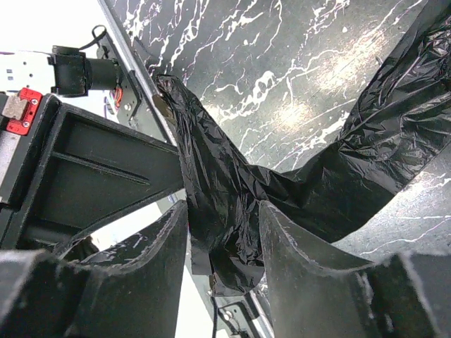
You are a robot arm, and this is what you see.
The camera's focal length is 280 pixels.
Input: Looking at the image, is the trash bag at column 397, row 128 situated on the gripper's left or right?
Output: Right, I think.
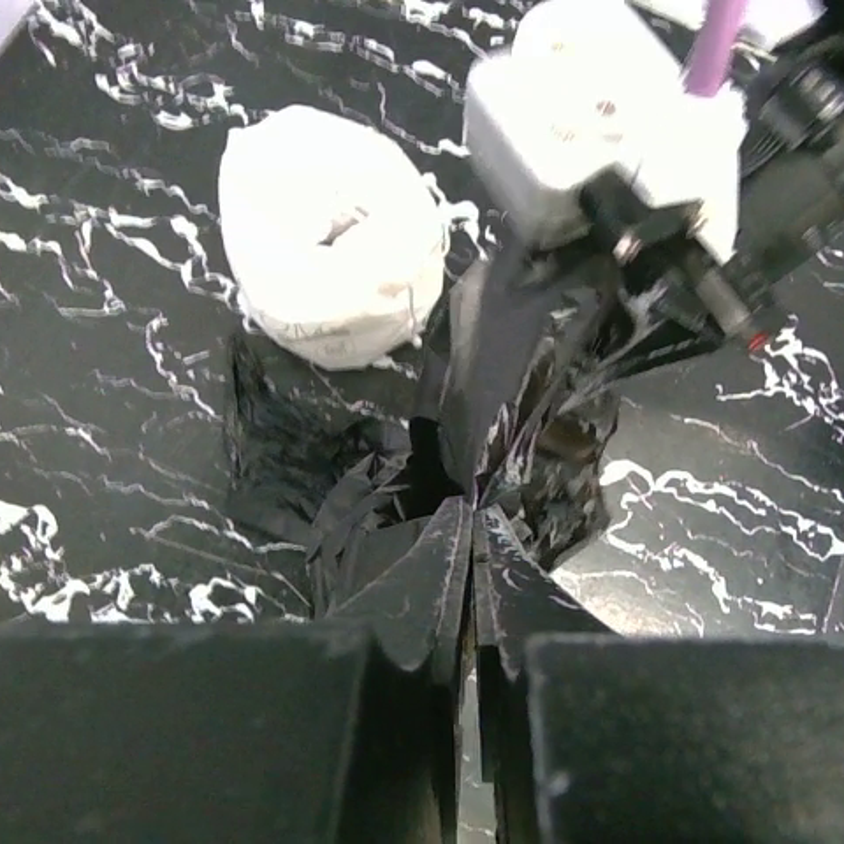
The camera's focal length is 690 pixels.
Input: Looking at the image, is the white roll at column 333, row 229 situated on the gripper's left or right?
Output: Left, I think.
